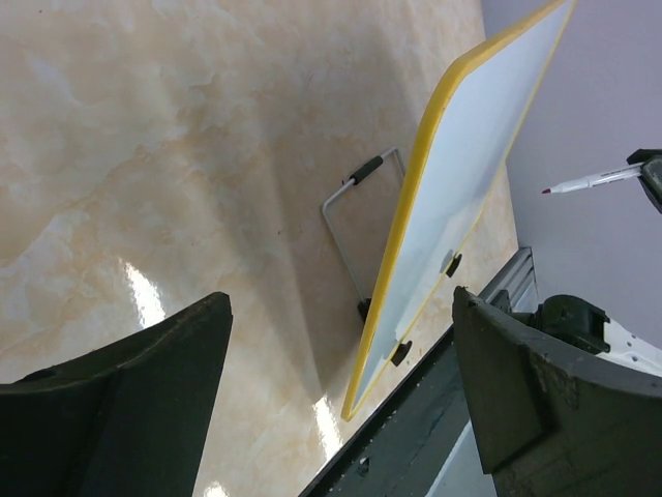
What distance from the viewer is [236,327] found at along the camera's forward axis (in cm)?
27.4

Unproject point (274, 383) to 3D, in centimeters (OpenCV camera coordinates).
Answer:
(-4.6, 9.9, 29.7)

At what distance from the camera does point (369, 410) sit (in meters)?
0.39

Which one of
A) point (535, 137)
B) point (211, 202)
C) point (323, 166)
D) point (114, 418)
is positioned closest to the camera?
point (114, 418)

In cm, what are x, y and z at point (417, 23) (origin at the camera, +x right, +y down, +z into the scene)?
(10.5, -29.1, 51.7)

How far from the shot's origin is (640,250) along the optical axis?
73.8cm

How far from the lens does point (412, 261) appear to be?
9.41 inches

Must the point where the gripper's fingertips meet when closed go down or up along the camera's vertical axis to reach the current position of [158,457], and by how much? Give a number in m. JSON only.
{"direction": "down", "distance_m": 0.029}

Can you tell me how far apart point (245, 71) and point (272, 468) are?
11.36 inches

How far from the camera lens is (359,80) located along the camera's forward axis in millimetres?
407

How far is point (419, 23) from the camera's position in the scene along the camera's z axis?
52.3 cm

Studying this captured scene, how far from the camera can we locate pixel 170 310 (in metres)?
0.24

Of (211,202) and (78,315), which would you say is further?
(211,202)

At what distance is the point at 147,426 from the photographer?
8.6 centimetres

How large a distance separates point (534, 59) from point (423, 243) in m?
0.18

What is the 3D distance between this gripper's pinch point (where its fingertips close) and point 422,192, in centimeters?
6.3

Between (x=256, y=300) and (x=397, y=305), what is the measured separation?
0.10 metres

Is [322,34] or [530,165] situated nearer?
[322,34]

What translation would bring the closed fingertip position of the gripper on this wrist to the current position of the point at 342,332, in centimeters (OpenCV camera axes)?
(0.5, 5.6, 21.3)

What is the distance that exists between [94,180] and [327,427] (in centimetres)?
25.5

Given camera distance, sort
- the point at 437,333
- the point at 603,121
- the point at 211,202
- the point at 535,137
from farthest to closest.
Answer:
the point at 535,137 > the point at 603,121 > the point at 437,333 > the point at 211,202

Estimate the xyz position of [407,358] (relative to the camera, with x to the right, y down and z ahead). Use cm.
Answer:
(7.8, 12.1, 44.6)

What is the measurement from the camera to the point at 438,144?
0.529 ft

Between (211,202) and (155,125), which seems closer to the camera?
(155,125)

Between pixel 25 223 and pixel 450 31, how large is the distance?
23.97 inches

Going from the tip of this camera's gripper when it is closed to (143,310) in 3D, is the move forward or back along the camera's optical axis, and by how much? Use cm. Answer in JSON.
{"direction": "forward", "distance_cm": 7.7}

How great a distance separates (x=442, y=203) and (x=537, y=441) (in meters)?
0.17
